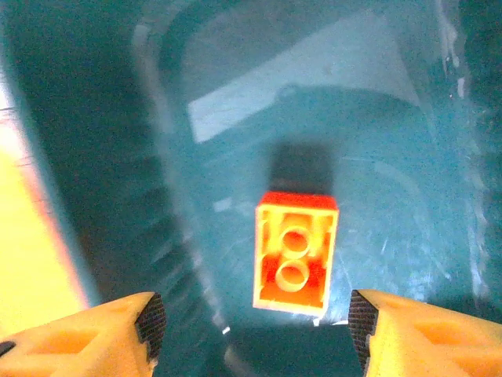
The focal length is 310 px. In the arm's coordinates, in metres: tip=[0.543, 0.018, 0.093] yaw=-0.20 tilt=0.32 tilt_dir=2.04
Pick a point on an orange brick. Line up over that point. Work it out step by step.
Orange brick: at (296, 224)
Where the gripper would land: (274, 252)
Gap right in the picture: about 0.010 m
Gap up in the picture: about 0.013 m
Picture right, in the arm's axes = (cos(yaw), sin(yaw)) = (cos(-0.20), sin(-0.20)) = (0.980, -0.199)
Picture up, in the arm's axes = (-sin(yaw), cos(yaw)) = (0.199, 0.980)
Move = gap right * picture right + gap up * picture up = 0.010 * (0.980, -0.199) + 0.013 * (0.199, 0.980) = (0.012, 0.011) m
New position = tip + move = (0.543, 0.018) + (0.012, 0.011) = (0.555, 0.029) m
Distance to move = sqrt(0.012^2 + 0.011^2) = 0.016 m
Lined up to begin with (within 0.02 m)? 0.016 < 0.02, so yes
